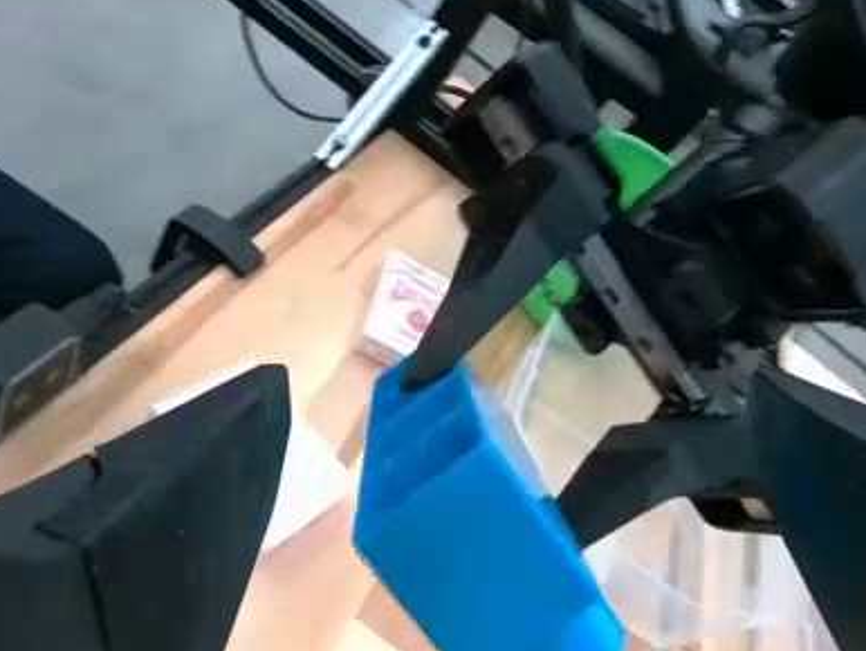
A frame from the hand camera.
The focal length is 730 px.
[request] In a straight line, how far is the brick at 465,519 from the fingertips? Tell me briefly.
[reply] That's about 3.7 cm.
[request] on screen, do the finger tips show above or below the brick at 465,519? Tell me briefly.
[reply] In the picture, the finger tips are above the brick at 465,519.
